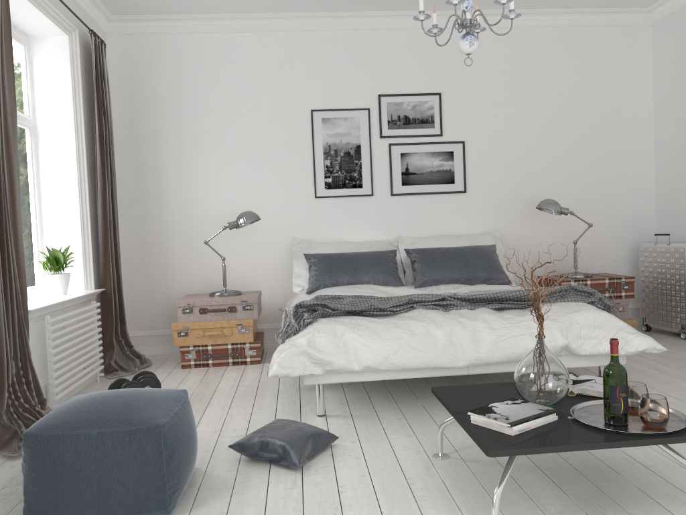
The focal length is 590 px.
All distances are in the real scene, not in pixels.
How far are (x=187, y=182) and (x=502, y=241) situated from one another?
118 inches

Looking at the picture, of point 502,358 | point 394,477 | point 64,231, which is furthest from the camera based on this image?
point 64,231

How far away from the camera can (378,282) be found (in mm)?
4893

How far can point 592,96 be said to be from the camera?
18.7 feet

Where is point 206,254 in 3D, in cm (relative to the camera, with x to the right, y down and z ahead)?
(-126, -3, 545)

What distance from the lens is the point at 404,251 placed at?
5.37 m

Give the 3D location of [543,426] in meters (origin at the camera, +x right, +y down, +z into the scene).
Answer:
(0.72, 0.60, 2.13)

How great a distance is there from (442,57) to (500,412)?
4.17 meters

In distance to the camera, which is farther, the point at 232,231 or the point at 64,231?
the point at 232,231

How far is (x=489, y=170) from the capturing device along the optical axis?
222 inches

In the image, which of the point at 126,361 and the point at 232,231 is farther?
the point at 232,231

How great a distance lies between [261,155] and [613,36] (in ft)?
11.6

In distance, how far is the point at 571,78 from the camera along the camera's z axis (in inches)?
223

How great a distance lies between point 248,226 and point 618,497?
3.94 m

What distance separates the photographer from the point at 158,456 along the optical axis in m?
2.19

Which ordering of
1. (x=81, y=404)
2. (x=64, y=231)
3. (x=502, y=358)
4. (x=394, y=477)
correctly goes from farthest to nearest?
1. (x=64, y=231)
2. (x=502, y=358)
3. (x=394, y=477)
4. (x=81, y=404)

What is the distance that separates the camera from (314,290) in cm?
485

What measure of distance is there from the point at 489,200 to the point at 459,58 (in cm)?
136

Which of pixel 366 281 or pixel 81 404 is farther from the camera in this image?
pixel 366 281

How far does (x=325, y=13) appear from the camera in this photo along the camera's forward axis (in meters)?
5.37

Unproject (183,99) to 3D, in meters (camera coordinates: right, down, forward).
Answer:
(-1.45, -1.43, 5.38)

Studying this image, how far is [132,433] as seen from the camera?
217 cm

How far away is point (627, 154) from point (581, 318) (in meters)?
3.00
